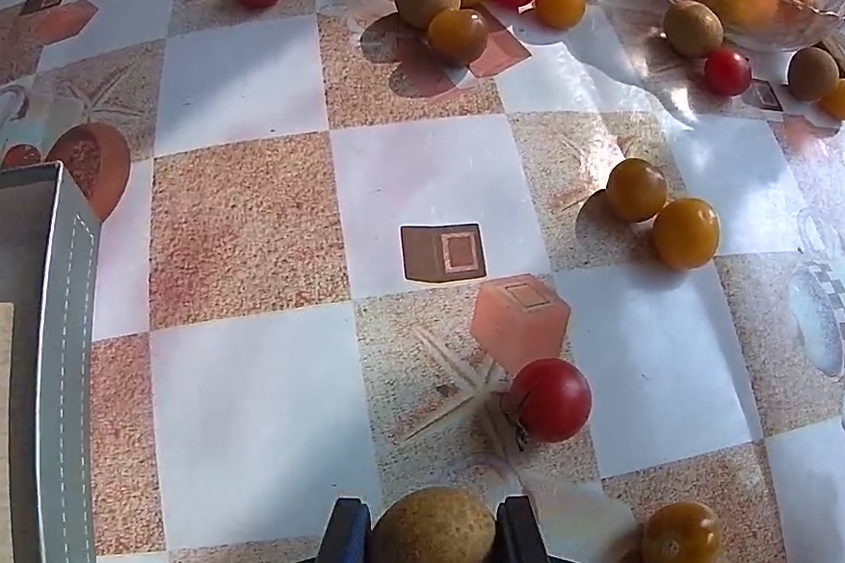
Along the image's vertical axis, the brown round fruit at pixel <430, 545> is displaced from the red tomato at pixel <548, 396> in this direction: down.
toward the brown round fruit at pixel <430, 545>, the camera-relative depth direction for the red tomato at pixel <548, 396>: closer
